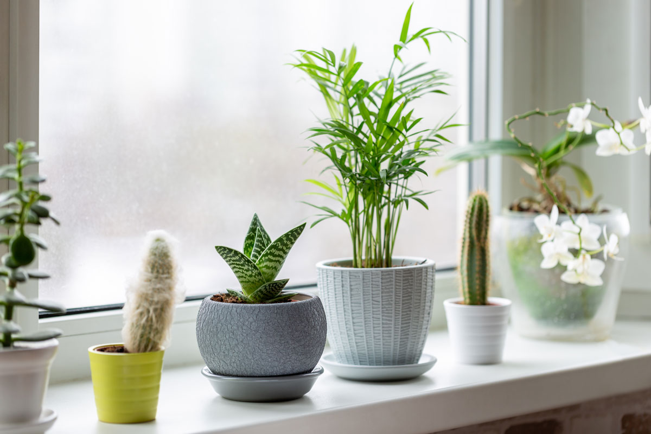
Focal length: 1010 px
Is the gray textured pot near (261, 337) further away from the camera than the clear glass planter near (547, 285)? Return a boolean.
False
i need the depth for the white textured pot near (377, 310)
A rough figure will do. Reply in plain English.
It's 1.09 m away.
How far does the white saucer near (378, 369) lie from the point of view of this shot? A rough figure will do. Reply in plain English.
The camera is 1.09 m from the white saucer near (378, 369).
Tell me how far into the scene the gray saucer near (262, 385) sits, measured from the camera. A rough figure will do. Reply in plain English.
Somewhere near 1.01 m.
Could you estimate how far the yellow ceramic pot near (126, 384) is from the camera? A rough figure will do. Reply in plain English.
Its depth is about 0.96 m.
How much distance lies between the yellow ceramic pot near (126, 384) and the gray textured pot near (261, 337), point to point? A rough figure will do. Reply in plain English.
roughly 0.14 m
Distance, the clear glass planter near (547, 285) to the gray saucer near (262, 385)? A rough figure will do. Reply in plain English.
I'd say 0.47 m.
